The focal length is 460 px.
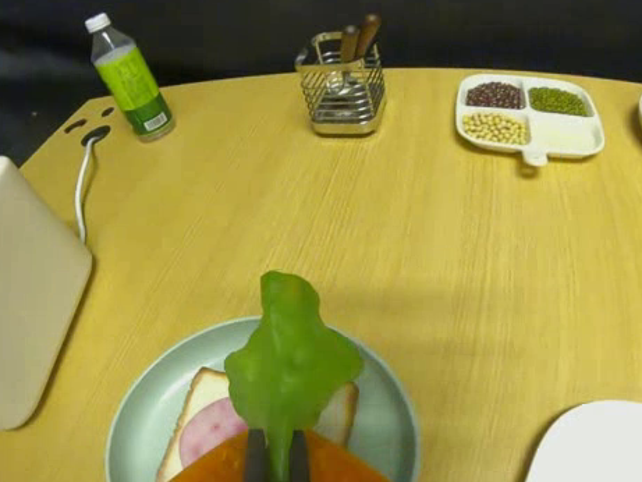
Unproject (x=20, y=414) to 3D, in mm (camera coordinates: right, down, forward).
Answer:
(-240, 160, 285)

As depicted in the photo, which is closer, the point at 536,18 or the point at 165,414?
the point at 165,414

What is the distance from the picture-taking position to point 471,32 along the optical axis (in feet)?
1.842

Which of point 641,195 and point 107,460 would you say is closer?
point 107,460

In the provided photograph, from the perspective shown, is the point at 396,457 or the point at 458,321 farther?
the point at 458,321

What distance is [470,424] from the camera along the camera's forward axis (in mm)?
254

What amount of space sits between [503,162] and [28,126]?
3.330ft

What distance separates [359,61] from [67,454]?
1.553 ft

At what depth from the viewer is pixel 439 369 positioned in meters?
0.286

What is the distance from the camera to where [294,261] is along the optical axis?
382mm

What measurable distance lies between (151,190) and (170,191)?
0.099ft

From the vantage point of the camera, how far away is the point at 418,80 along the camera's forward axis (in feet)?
1.881

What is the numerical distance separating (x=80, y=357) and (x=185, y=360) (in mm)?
125

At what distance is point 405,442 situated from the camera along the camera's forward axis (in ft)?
0.787

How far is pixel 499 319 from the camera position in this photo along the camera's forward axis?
30.4 centimetres

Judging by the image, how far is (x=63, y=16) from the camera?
2.098ft

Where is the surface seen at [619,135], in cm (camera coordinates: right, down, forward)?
(33.7, -13.7, 42.3)

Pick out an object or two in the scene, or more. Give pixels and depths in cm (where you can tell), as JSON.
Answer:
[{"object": "pale green plate", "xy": [382, 425], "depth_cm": 25.9}, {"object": "wire cutlery holder", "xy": [343, 85]}, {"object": "green bottle", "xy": [131, 80], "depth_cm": 51.3}, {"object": "leafy greens", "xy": [290, 362], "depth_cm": 15.4}]
